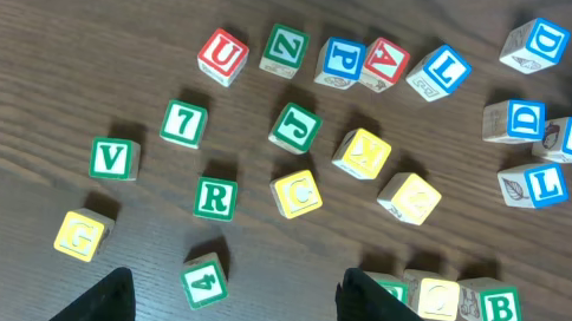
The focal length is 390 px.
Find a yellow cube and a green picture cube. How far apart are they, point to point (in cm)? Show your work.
Yellow cube: pixel (294, 188), depth ~ 29.1 cm
Green picture cube: pixel (213, 203), depth ~ 28.9 cm
Gap across the image ~ 6.3 cm
Depth gap = 29.1 - 28.9 = 0.2 cm
Straight-line distance = sqrt(gap across the image**2 + depth gap**2) = sqrt(6.3**2 + 0.2**2) = 6.3 cm
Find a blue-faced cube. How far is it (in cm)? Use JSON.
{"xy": [535, 43], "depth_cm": 30.5}
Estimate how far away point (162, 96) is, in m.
0.324
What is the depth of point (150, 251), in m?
0.314
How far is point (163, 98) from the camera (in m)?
0.324
